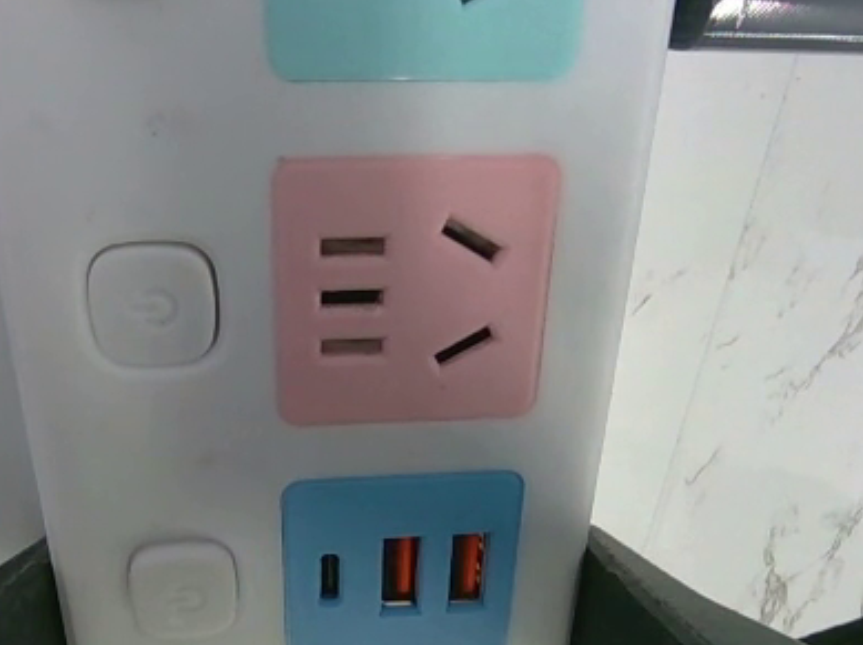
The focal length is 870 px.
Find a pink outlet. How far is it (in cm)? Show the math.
Position in the image: (413, 262)
Endpoints: (273, 292), (546, 288)
Size in pixels = √((546 − 273)² + (292 − 288)²) = 273 px
Actual size ≈ 3.3 cm
Distance = focal length × actual size ÷ size in pixels = 870 × 3.3 ÷ 273 = 10.5 cm
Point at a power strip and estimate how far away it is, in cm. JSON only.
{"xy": [313, 156], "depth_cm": 9.6}
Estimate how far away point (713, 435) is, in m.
0.227
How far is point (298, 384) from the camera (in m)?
0.109
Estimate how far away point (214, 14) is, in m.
0.088
